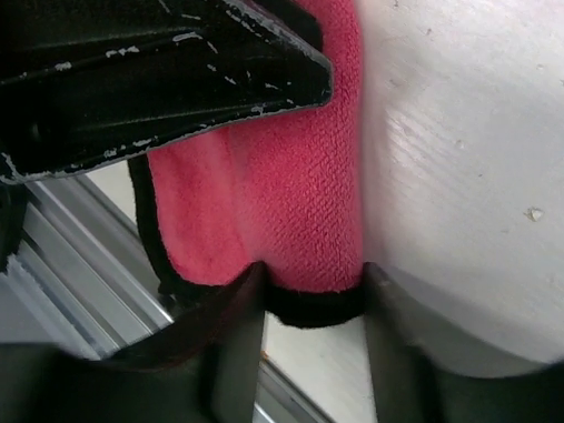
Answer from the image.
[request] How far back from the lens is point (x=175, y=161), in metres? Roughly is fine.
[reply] Approximately 0.17 m.
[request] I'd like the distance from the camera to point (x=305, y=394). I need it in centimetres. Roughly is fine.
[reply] Approximately 18 cm.
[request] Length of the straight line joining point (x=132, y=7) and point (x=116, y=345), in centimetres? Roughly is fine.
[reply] Approximately 21 cm.
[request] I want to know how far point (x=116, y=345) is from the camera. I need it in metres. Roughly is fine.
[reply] Approximately 0.25 m.
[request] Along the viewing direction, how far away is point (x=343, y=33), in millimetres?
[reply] Approximately 135 mm.
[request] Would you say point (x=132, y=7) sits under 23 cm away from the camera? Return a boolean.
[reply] True
